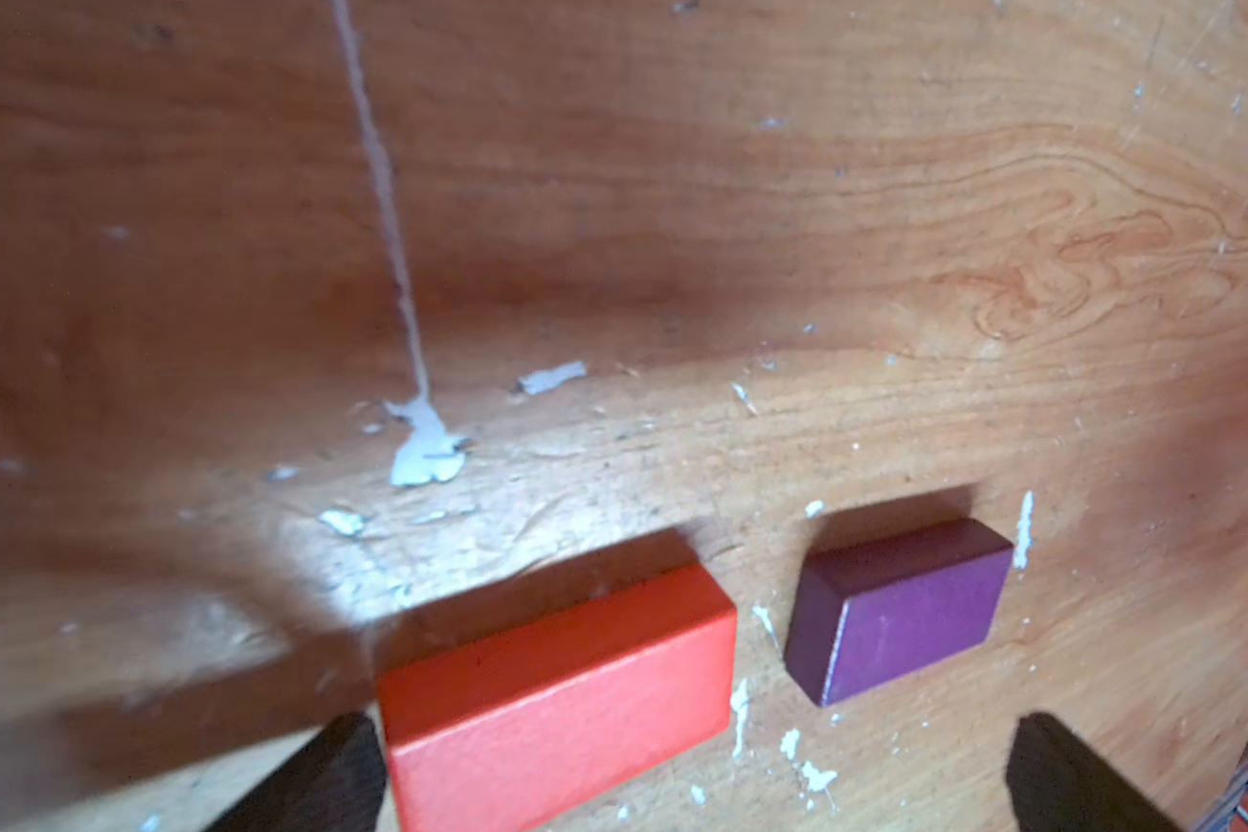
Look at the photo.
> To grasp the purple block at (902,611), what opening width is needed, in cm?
roughly 3.4 centimeters
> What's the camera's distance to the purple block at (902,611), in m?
About 0.146 meters from the camera.
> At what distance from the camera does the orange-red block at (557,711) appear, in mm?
That's 102 millimeters.
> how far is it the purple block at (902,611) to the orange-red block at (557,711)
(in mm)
About 81 millimeters, straight-line.
